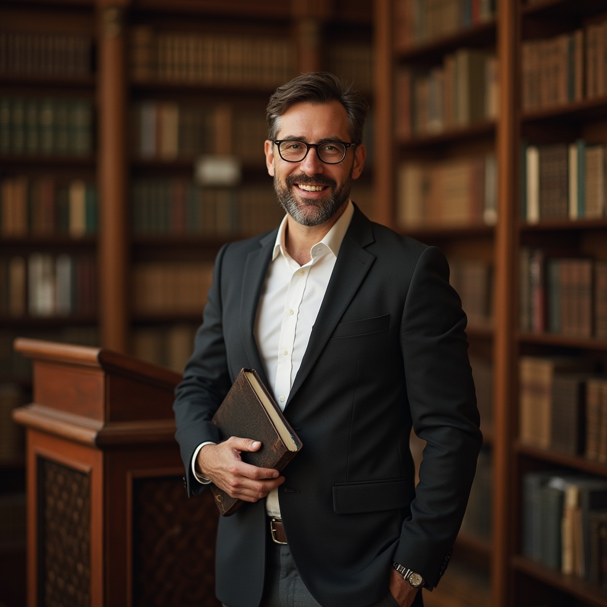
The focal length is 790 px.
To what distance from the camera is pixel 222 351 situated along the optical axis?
1892 mm

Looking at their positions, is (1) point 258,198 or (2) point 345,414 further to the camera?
(1) point 258,198

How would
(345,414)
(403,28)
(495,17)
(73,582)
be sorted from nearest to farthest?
(345,414), (73,582), (495,17), (403,28)

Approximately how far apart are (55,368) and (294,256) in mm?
800

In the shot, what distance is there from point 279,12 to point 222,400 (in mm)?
3464

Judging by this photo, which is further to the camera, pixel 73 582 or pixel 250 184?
pixel 250 184

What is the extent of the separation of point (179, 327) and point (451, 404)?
3.22 m

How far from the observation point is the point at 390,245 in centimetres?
172

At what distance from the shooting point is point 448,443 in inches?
62.5

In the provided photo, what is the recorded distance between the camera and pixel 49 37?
4384 millimetres

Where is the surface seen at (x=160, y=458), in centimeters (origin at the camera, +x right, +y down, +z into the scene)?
(-37, 40, 206)

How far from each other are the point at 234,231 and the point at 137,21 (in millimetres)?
1348

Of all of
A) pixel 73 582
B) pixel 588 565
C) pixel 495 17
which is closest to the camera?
pixel 73 582

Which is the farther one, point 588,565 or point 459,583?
point 459,583

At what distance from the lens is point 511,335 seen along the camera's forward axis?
3.34m

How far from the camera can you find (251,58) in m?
4.71

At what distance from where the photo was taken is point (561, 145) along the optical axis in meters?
3.15

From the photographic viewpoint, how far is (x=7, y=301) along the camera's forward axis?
4.38 metres

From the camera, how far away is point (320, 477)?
162 centimetres

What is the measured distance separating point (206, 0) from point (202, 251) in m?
1.46

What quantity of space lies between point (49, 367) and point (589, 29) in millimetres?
2319

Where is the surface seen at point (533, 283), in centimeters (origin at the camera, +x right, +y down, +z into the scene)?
(95, -8, 327)

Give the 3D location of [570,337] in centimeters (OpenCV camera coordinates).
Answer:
(104, 13, 309)
